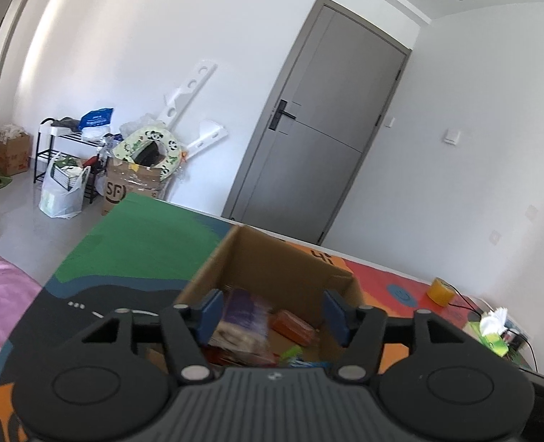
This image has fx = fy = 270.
**Estimate the distance from the camera to the orange-red flat packet at column 294, row 325.
a. 0.15 m
b. 0.29 m**
b

**Estimate the distance from the camera to point column 444, row 55.
a. 2.34 m
b. 1.24 m**
b

**Estimate the distance from the camera to the open brown cardboard box at column 272, row 268.
a. 0.07 m
b. 0.04 m
c. 0.15 m
d. 0.30 m**
d

**Estimate the distance from the camera to point column 435, row 125.
a. 1.27 m
b. 0.68 m**
a

**Estimate the distance from the camera to point column 416, row 103.
a. 1.47 m
b. 0.52 m
c. 0.87 m**
a

**Estimate the distance from the camera to point column 192, row 119.
a. 0.79 m
b. 1.67 m**
b

**how far between point column 303, row 309 and the orange-red flat packet at column 294, row 325
Report lengths in m.**
0.03 m

**What depth does the camera see point column 186, row 56 at?
a. 2.62 m
b. 4.66 m
c. 1.48 m**
c

